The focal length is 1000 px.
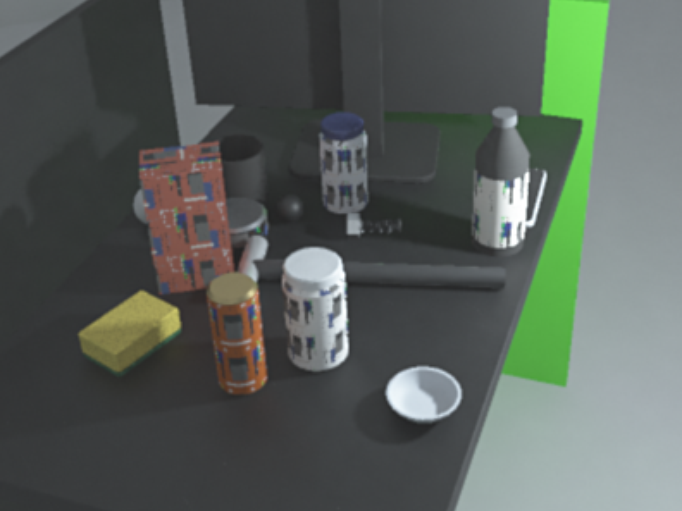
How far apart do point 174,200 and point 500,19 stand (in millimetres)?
526

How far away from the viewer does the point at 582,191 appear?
1.78 meters

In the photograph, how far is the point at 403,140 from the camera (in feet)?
5.06

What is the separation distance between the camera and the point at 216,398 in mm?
1114

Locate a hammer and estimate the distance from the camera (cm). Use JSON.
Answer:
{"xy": [378, 270], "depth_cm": 125.2}

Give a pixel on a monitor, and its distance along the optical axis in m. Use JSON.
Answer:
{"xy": [367, 9], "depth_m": 1.367}

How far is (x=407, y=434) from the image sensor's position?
1.06m

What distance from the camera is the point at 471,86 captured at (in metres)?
1.44

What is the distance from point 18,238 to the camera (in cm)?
151.1

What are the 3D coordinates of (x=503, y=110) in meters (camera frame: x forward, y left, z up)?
(1.221, -0.200, 0.178)

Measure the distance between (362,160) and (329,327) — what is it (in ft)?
1.08

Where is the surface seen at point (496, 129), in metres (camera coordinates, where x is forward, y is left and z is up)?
(1.222, -0.192, 0.154)

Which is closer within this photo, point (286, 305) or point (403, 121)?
point (286, 305)

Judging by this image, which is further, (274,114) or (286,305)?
(274,114)

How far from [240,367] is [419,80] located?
56.5 centimetres

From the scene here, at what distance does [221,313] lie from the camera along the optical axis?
41.20 inches

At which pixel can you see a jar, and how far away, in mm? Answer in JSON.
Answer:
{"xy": [343, 162], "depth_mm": 1343}

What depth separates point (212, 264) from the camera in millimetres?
1255

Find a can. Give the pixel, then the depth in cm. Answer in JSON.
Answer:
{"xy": [236, 332], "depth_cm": 105.9}

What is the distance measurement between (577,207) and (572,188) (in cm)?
4.0
